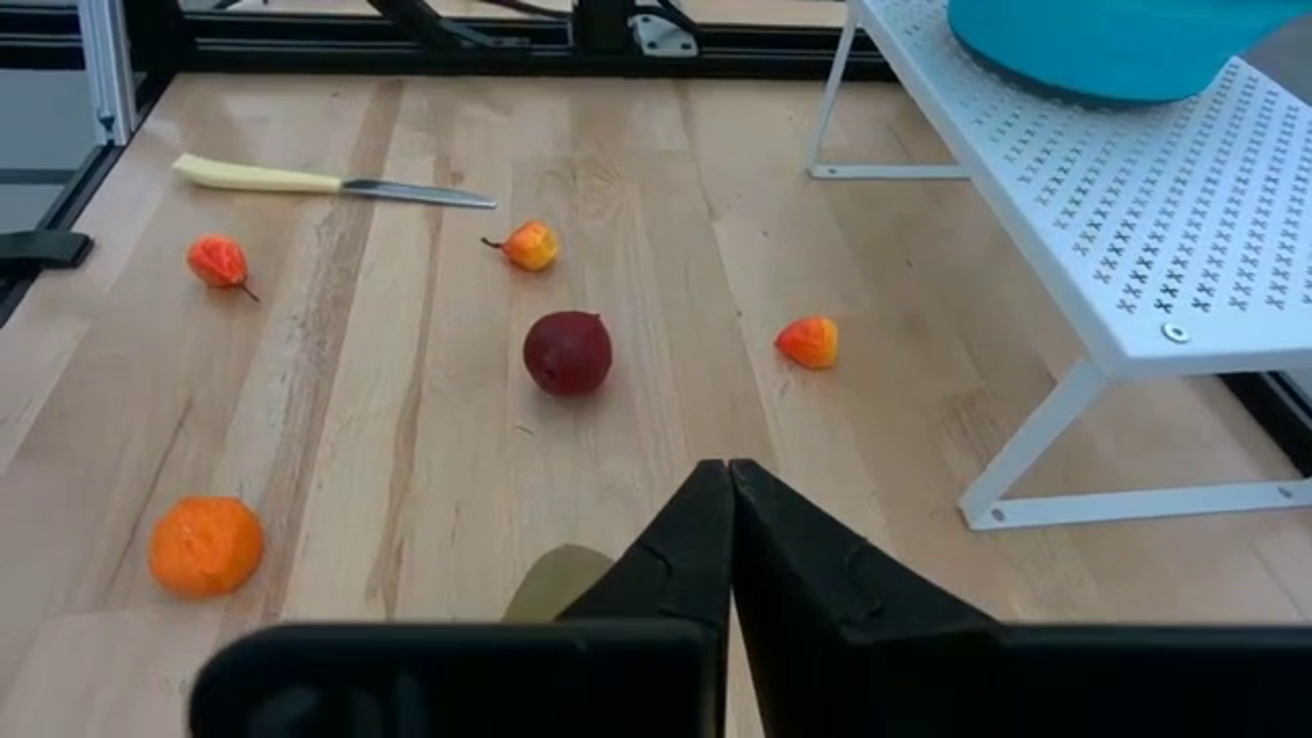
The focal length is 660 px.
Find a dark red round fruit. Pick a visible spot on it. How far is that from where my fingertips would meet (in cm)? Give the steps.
Where the fingertips would meet: pixel (723, 485), depth ≈ 10.9 cm
Dark red round fruit: pixel (566, 341), depth ≈ 34.2 cm
Forward = object depth - fingertip depth = 34.2 - 10.9 = 23.3 cm
Right of the fingertips ≈ -5.8 cm
Down from the fingertips ≈ -3.5 cm
Total distance = √(forward² + right² + down²) = √(23.3² + (-5.8)² + (-3.5)²) = 24.3 cm
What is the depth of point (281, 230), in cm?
43.7
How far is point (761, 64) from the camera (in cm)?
61.4
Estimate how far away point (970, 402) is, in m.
0.387
